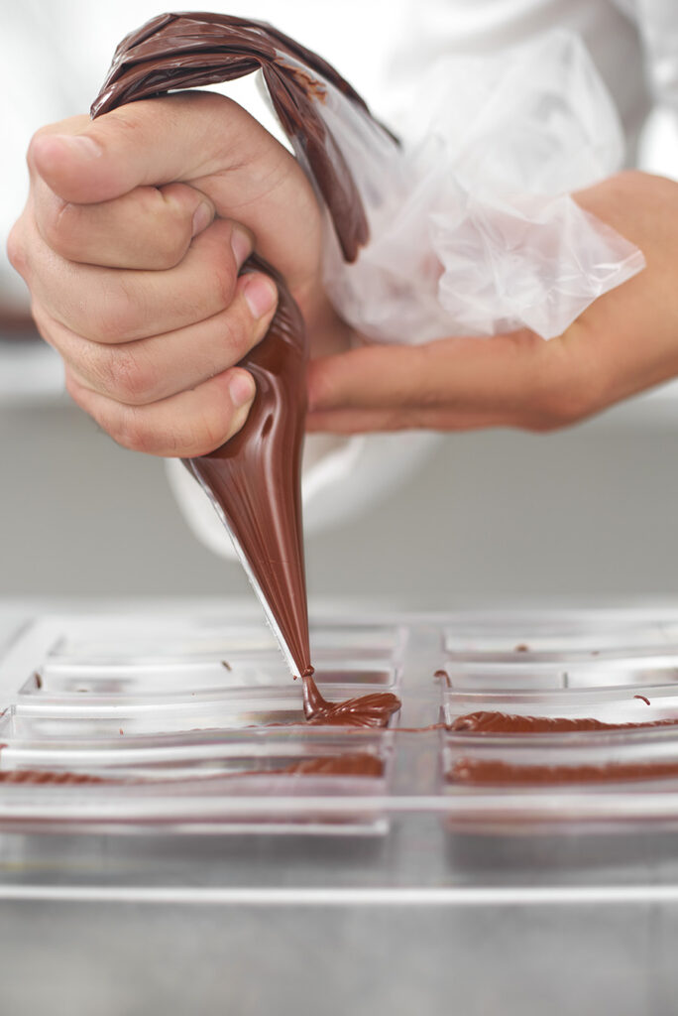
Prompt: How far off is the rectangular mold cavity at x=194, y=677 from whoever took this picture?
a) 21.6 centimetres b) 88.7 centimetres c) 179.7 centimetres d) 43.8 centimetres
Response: d

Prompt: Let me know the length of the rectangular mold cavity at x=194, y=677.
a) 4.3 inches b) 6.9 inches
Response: a

